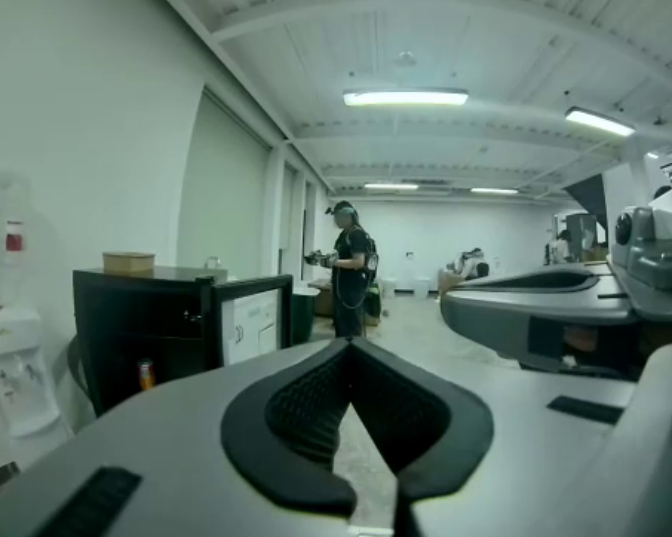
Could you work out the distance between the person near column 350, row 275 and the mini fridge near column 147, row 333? 1.68 m
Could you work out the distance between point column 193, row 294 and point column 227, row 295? 0.08 m
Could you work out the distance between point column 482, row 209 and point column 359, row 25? 4.60 m
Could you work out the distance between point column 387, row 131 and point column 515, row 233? 4.09 m
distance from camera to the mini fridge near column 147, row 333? 0.51 m
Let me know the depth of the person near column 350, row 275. 2.06 m
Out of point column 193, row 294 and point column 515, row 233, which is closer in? point column 193, row 294
